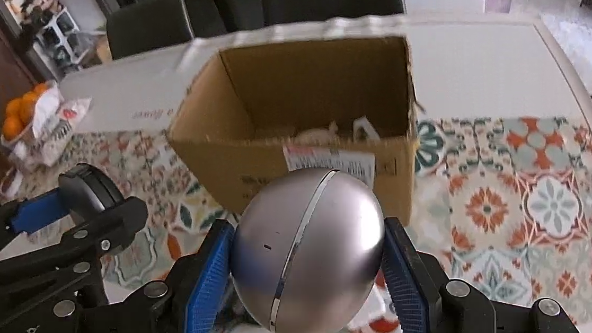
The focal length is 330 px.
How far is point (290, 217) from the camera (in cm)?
9.9
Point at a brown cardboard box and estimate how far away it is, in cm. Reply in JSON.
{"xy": [240, 116], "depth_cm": 44.9}
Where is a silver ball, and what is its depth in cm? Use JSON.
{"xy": [307, 245], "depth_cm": 9.5}
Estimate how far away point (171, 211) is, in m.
0.441
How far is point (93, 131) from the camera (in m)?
0.645
